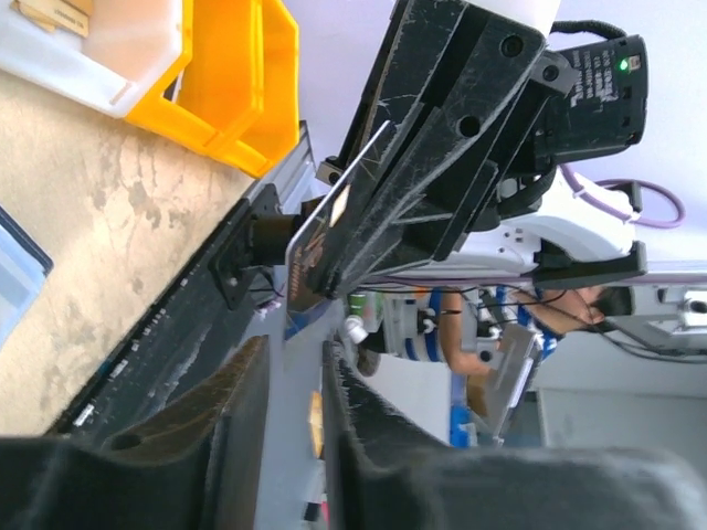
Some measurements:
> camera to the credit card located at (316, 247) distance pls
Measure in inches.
Roughly 6.2 in.
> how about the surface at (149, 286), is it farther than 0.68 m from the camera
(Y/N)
N
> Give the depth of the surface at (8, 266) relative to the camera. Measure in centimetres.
Close to 26.1 cm.
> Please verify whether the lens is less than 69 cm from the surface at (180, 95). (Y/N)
Y
